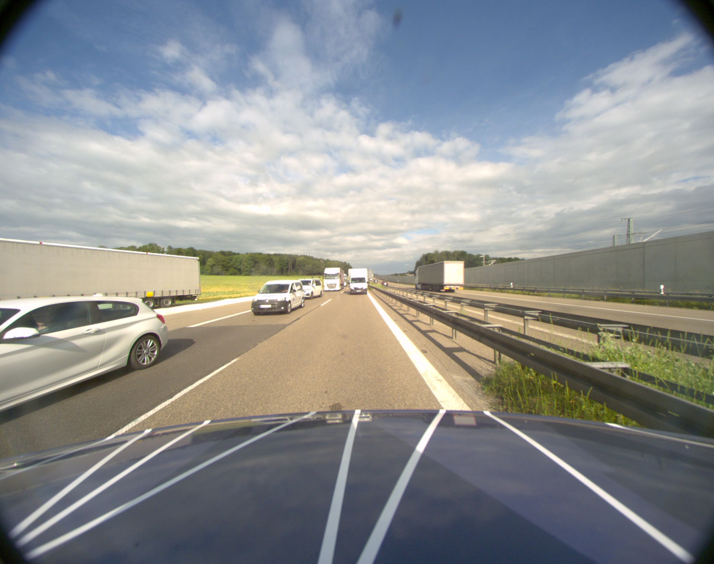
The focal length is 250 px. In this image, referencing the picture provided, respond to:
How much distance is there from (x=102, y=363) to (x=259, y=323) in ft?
22.3

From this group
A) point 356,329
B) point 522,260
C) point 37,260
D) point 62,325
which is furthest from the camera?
point 522,260

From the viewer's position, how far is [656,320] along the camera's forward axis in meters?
10.1

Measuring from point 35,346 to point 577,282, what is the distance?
38.8 m

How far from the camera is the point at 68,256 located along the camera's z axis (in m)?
13.7

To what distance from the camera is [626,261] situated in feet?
76.6

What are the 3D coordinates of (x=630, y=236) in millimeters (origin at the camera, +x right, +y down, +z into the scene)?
(46172, -8082, 42505)

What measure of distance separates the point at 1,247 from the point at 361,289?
24005 millimetres

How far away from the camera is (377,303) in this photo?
1793 centimetres

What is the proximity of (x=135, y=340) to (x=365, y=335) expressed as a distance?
539 centimetres

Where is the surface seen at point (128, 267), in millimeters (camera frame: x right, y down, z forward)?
(-15054, -1106, 16419)

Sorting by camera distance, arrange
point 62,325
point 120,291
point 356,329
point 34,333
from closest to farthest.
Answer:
point 34,333 → point 62,325 → point 356,329 → point 120,291

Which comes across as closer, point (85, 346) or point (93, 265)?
point (85, 346)

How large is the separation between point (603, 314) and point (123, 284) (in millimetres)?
27286

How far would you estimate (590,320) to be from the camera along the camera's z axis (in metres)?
10.0

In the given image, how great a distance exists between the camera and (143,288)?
1727 centimetres

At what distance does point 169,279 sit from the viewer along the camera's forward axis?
19.1m

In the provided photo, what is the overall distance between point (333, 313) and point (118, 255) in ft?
47.8

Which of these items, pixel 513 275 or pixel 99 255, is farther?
pixel 513 275

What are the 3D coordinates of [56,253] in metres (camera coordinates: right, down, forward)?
(-15.96, -1.66, 13.28)

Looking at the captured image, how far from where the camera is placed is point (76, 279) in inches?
551

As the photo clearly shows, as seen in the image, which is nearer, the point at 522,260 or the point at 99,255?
the point at 99,255

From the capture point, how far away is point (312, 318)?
11.7m
